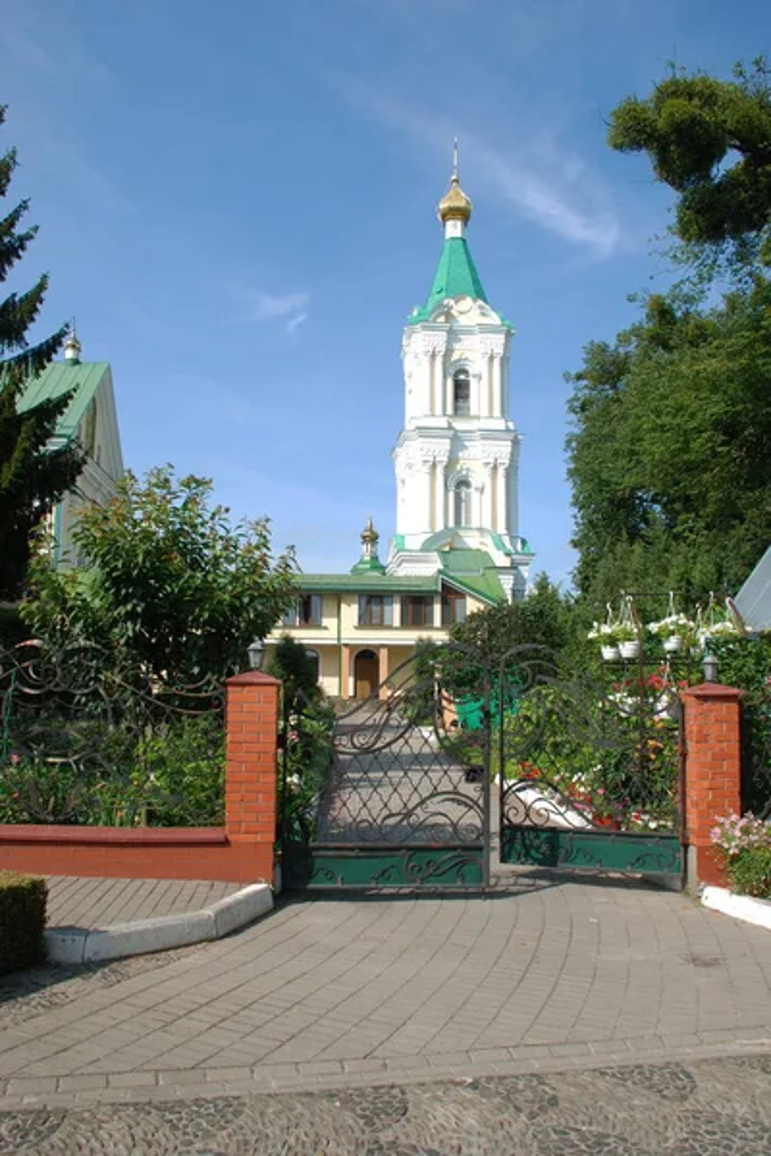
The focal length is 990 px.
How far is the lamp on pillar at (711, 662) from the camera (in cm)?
844.5
